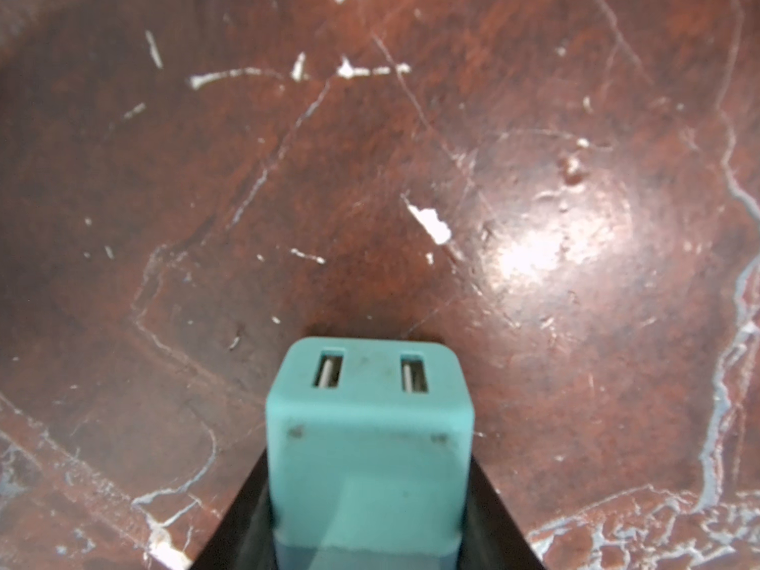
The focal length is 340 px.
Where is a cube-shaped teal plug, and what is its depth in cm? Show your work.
Pixel: (370, 407)
Endpoints: (267, 453), (470, 453)
Apparent size = 470 − 267 = 203 px
Actual size ≈ 3.9 cm
Distance from the camera = focal length × actual size / apparent size = 340 × 3.9 / 203 = 6.5 cm
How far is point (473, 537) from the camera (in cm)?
6.8
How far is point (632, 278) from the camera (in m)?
0.077
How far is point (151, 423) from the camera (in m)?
0.099
